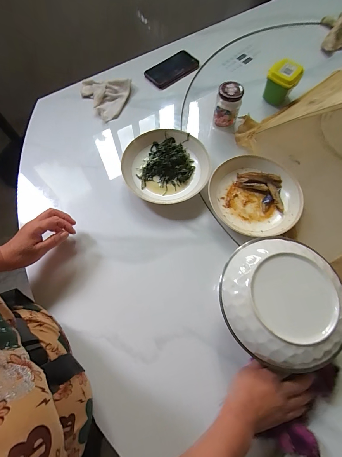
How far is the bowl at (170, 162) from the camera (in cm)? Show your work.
Edges: (120, 166), (210, 166)
Actual span ≈ 20.9 cm
Apparent span = 210 - 120 = 90 px
Focal length ≈ 230 px
Distance from the camera = focal length * actual span / apparent span = 230 * 20.9 / 90 = 53.4 cm
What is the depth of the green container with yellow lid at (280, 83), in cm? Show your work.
Edges: (294, 61), (265, 102)
Actual span ≈ 13.5 cm
Apparent span = sqrt((294 - 265)^2 + (102 - 61)^2) = 50 px
Distance from the camera = focal length * actual span / apparent span = 230 * 13.5 / 50 = 62.1 cm
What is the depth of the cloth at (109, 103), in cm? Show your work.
Edges: (80, 91), (131, 91)
Actual span ≈ 13.9 cm
Apparent span = 131 - 80 = 51 px
Distance from the camera = focal length * actual span / apparent span = 230 * 13.9 / 51 = 62.7 cm
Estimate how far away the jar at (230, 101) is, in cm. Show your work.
Edges: (233, 81), (223, 127)
Actual span ≈ 11.9 cm
Apparent span = sqrt((233 - 223)^2 + (127 - 81)^2) = 47 px
Distance from the camera = focal length * actual span / apparent span = 230 * 11.9 / 47 = 58.2 cm
